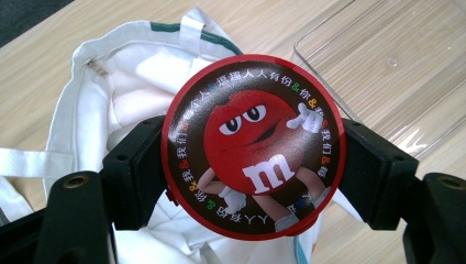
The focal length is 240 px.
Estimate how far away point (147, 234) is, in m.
0.240
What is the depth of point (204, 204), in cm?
8.6
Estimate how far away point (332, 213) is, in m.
0.288
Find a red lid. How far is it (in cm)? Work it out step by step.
Location: (254, 143)
Edge pixels: (253, 55), (253, 239)
Size in pixels = 239 - 55 = 184 px
Physical size ≈ 6.6 cm
Depth = focal length × physical size / size in pixels = 240 × 6.6 / 184 = 8.6 cm
